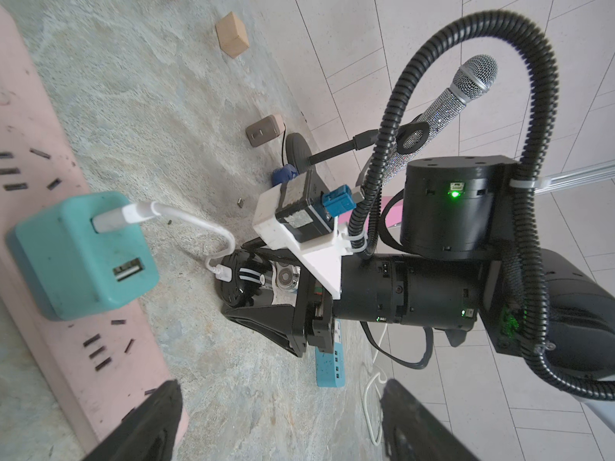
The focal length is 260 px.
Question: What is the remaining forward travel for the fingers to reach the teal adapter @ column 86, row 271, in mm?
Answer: Approx. 16 mm.

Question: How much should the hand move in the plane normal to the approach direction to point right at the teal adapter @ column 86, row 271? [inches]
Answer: 2.7 in to the left, 1.5 in up.

